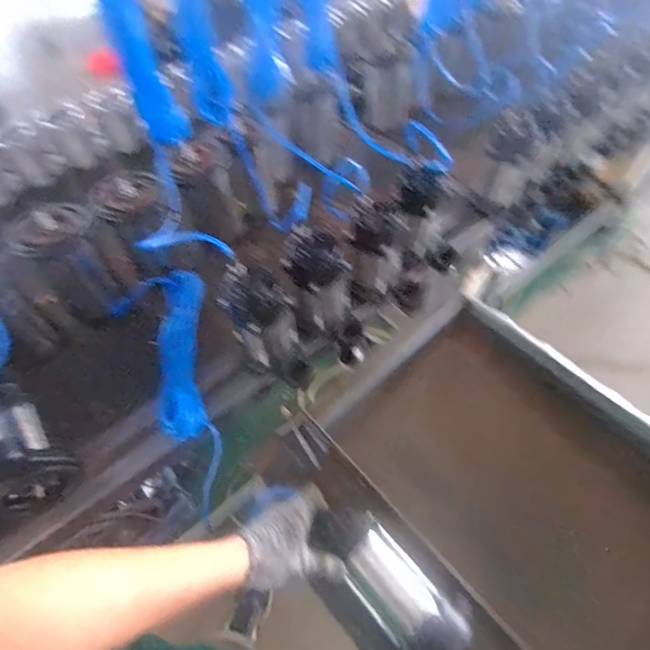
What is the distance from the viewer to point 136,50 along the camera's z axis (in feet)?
2.121

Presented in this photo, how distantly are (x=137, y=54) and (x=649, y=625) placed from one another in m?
1.212

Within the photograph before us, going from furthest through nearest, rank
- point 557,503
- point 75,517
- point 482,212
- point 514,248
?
point 514,248
point 482,212
point 557,503
point 75,517

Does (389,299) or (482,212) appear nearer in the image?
(389,299)

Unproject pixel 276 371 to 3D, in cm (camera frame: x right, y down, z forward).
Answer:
(-8.8, 8.3, 74.1)

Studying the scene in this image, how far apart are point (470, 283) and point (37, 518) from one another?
1.024 meters

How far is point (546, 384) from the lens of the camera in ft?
2.824

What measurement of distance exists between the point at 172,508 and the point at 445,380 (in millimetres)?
883

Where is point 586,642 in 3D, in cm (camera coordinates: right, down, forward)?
(44.7, 54.3, 70.8)

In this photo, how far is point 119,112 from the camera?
3.743ft

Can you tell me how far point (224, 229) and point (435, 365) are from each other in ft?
1.915

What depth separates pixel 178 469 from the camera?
1.339 m

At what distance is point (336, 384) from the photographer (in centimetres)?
76.8

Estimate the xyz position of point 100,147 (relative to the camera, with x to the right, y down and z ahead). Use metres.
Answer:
(-0.639, -0.506, 1.174)

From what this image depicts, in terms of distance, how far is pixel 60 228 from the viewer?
0.733 meters

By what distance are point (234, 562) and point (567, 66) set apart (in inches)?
47.39

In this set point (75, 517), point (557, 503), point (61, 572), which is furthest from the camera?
point (557, 503)

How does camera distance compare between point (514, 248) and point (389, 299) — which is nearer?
point (389, 299)

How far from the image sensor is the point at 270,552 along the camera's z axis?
0.463 m

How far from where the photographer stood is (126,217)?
786mm

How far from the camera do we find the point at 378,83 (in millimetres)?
1123

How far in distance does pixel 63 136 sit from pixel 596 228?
1.920 m

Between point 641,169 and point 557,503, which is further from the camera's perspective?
point 641,169
